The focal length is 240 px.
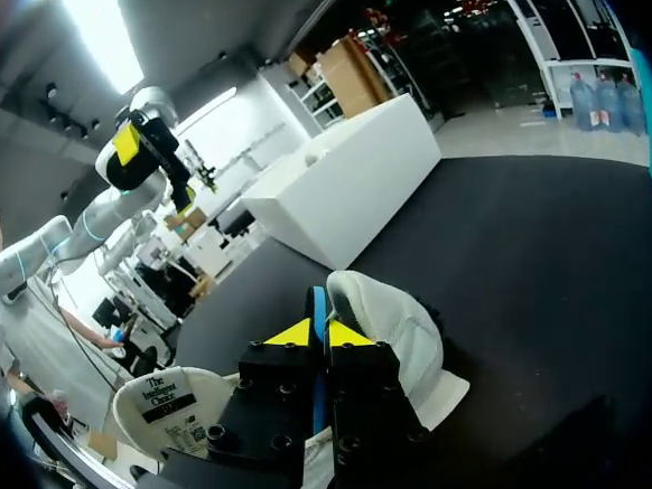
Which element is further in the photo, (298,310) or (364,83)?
(364,83)

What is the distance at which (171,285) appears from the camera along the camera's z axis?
3402 mm

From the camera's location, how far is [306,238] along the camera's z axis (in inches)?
12.32

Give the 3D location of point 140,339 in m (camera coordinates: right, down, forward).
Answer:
(-1.891, 1.005, 1.740)

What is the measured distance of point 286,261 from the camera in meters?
0.472

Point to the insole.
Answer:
(315,303)

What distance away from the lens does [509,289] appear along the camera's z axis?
0.158 meters

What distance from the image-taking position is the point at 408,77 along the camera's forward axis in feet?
8.198

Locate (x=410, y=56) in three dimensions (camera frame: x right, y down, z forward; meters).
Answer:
(1.230, -2.662, 2.432)

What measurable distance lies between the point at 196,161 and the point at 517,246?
5.373ft

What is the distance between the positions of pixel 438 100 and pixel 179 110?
14.923ft

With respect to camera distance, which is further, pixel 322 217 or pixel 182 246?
pixel 182 246

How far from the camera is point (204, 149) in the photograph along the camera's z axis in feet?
12.356

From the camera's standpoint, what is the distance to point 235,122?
3942mm

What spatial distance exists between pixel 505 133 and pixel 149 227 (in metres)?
3.204

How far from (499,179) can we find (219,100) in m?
4.937

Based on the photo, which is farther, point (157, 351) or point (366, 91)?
point (366, 91)

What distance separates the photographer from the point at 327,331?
10.1 centimetres
